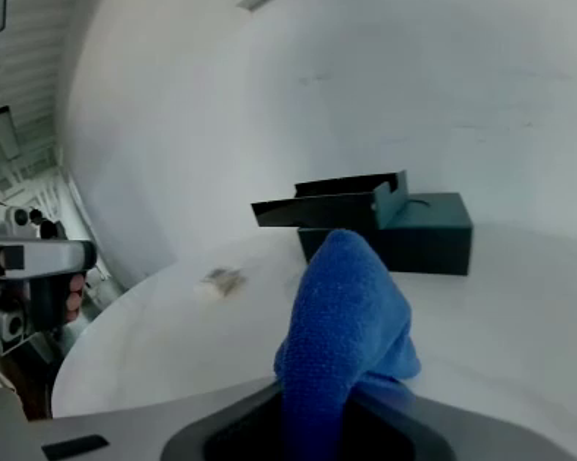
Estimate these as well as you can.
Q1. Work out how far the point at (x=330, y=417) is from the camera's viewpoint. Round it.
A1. It's 6 centimetres away.

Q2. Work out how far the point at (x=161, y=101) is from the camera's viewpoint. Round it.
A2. It's 70 centimetres away.

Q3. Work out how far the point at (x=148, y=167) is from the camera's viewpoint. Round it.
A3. It's 93 centimetres away.

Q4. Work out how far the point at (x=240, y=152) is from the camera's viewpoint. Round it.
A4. It's 60 centimetres away.

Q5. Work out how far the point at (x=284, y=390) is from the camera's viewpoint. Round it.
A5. It's 7 centimetres away.

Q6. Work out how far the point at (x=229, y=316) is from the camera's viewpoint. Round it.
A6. It's 30 centimetres away.

